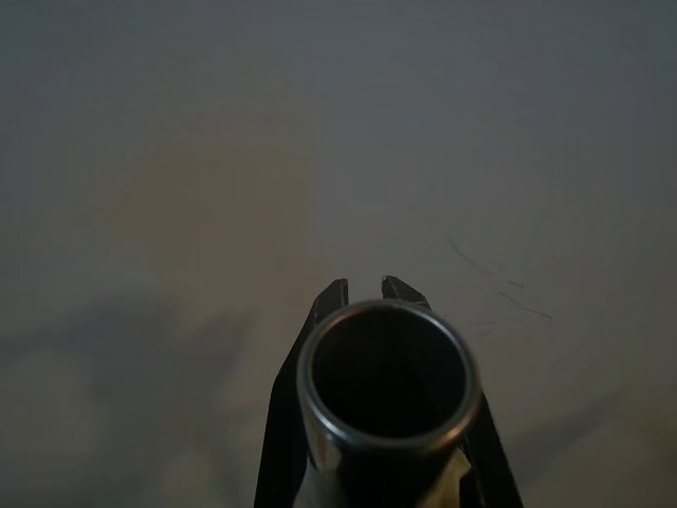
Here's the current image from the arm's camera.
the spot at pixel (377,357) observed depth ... 7.4 centimeters
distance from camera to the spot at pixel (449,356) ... 6.6 centimeters
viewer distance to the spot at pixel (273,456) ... 7.0 centimeters
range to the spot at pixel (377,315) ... 7.0 centimeters
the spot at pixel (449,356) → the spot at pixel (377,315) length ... 1.3 centimeters
